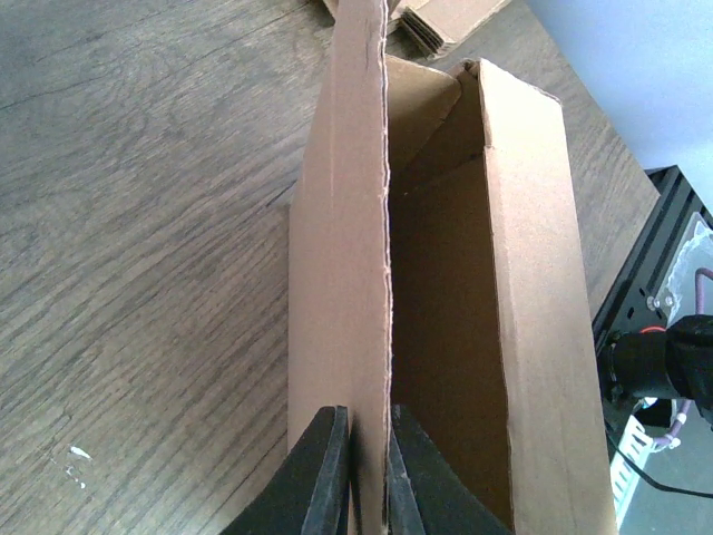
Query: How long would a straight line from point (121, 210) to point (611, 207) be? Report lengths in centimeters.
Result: approx. 50.3 cm
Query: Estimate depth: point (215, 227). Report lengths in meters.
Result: approx. 0.300 m
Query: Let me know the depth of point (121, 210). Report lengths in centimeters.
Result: approx. 27.6 cm
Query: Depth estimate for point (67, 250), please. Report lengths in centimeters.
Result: approx. 25.8 cm
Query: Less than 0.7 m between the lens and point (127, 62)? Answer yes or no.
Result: yes
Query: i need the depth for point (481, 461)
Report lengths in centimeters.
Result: approx. 17.4 cm
